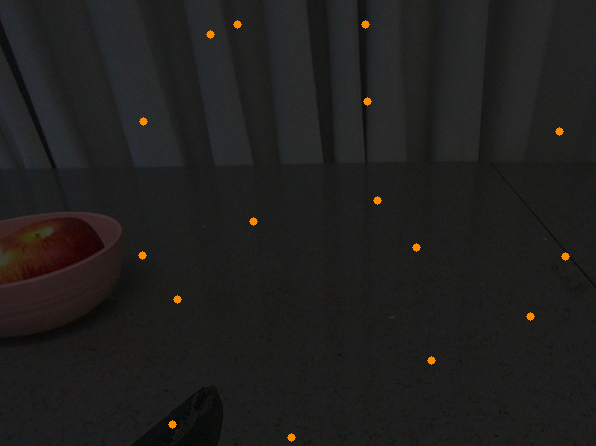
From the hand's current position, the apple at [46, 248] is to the left.
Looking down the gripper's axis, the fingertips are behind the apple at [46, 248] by 223 mm.
